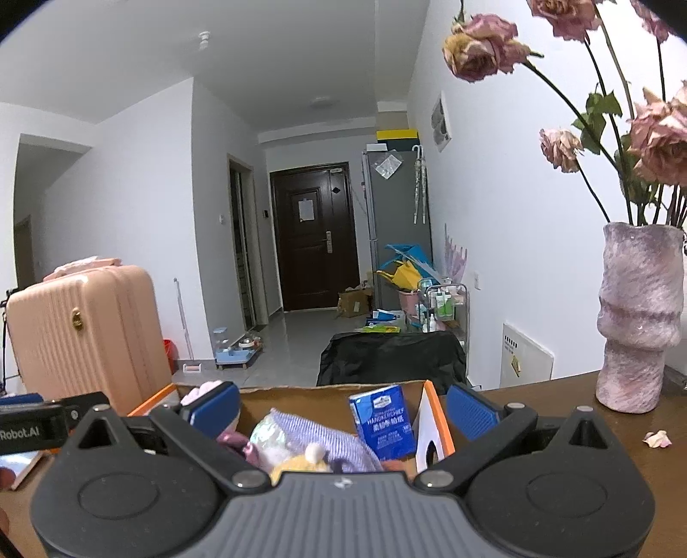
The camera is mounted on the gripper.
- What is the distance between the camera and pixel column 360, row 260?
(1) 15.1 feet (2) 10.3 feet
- 1
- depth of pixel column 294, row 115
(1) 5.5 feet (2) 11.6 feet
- 2
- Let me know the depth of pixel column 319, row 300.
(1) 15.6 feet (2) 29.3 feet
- 1
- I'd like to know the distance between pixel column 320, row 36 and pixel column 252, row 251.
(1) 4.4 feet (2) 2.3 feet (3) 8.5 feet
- 3
